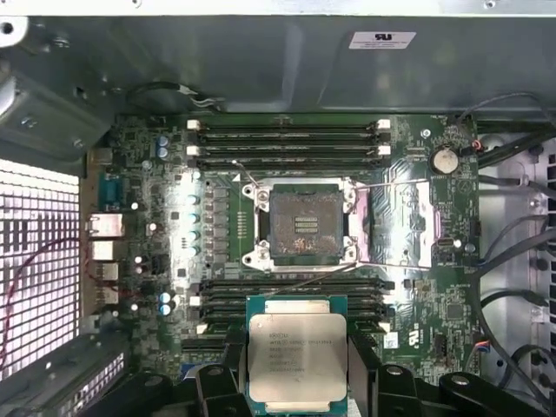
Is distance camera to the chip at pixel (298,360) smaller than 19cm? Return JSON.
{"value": true}
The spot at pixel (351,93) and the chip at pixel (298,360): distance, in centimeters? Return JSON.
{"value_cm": 18.3}
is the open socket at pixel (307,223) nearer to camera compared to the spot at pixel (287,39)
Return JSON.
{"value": false}
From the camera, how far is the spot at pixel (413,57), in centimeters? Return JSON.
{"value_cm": 19.0}
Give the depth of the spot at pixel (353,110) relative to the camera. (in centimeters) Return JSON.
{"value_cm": 27.9}
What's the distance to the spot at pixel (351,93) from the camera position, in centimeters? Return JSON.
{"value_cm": 24.4}
